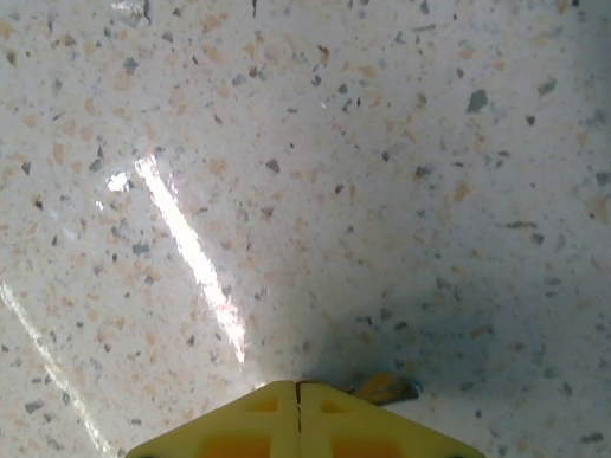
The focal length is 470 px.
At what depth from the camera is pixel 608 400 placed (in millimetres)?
94

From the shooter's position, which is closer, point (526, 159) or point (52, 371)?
point (526, 159)

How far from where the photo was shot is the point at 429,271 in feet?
0.305

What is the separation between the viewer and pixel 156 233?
0.325ft

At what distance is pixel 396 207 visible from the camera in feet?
0.299

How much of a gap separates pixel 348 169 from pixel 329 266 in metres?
0.020

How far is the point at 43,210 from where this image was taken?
101mm

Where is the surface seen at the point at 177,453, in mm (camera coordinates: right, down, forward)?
(-18, 32, 64)

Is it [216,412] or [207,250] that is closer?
[216,412]

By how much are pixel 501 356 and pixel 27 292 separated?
10.7 cm

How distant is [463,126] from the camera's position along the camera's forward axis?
8.6cm

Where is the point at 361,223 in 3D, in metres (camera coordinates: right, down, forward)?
(0.011, -0.001, 0.093)

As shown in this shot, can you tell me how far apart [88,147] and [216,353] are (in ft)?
0.172

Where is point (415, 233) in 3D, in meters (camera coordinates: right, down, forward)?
(0.021, 0.001, 0.092)

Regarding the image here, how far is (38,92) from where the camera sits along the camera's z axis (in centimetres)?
9.6

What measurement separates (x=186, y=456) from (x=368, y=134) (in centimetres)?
6.3

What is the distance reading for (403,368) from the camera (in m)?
0.098

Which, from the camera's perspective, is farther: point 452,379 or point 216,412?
point 452,379

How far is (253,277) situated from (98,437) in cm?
6.0

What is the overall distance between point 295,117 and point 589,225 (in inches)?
2.31

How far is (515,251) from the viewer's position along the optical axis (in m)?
0.090
